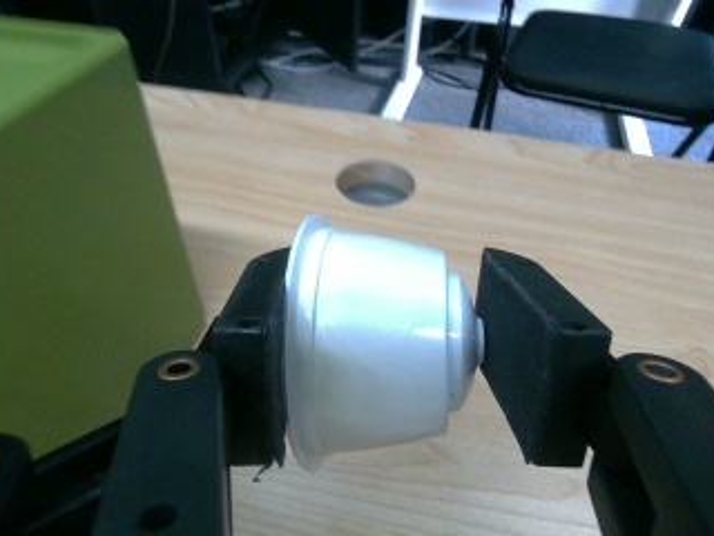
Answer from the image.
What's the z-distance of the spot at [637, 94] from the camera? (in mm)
826mm
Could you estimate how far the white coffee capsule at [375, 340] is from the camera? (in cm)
8.1cm
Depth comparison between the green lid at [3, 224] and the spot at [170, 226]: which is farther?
the spot at [170, 226]
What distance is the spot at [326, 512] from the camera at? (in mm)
168mm
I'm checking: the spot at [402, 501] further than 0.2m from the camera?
no
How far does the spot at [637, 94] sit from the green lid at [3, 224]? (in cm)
94.9cm
